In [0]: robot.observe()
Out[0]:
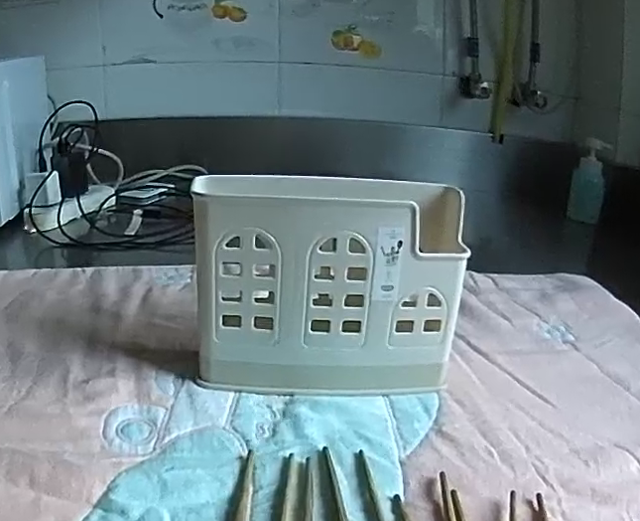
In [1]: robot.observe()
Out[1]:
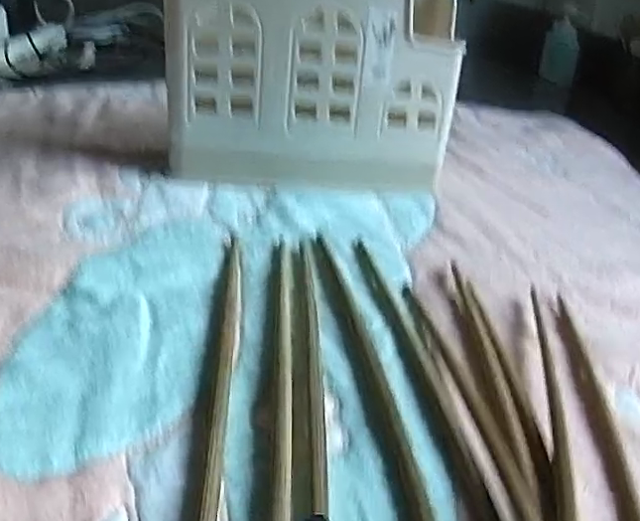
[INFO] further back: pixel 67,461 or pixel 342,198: pixel 342,198
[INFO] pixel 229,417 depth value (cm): 22.2
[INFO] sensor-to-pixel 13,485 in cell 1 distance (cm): 17.3
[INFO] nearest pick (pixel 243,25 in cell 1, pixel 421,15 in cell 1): pixel 243,25 in cell 1
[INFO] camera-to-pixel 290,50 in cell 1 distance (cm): 35.9
